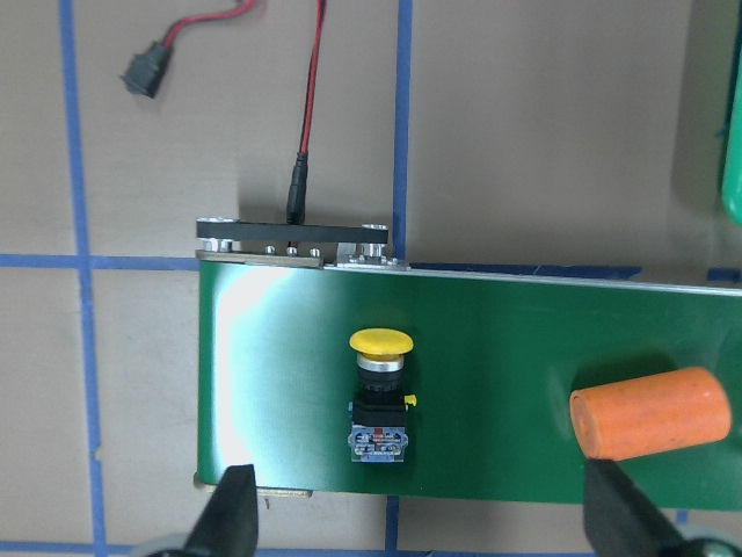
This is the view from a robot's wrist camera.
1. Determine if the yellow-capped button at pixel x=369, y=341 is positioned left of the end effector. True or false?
True
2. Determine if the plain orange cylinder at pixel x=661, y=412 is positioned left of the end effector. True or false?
False
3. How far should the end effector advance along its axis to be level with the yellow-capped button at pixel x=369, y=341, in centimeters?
17.8 centimeters
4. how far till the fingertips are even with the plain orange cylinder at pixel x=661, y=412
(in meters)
0.166 meters
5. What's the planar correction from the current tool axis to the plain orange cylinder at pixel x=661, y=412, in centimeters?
Right by 16.2 centimeters, down by 4.2 centimeters
